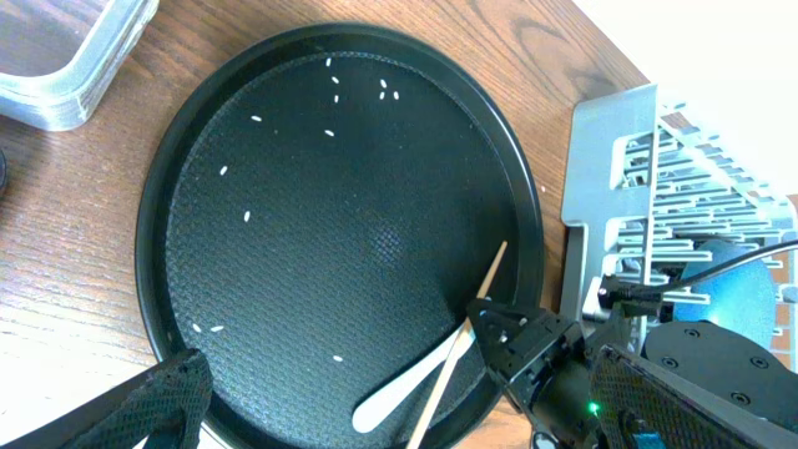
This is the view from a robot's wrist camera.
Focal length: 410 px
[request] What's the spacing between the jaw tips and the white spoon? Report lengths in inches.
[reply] 10.0 inches.
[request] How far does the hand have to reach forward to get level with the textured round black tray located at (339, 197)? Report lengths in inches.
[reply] 9.0 inches.
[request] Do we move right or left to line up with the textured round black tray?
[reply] Left.
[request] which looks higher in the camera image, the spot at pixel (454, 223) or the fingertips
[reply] The spot at pixel (454, 223).
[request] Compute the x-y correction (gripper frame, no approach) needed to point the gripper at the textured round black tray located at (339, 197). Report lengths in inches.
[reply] Left: 1.9 inches, down: 1.9 inches.
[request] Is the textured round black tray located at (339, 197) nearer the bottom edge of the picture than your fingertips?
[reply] No.
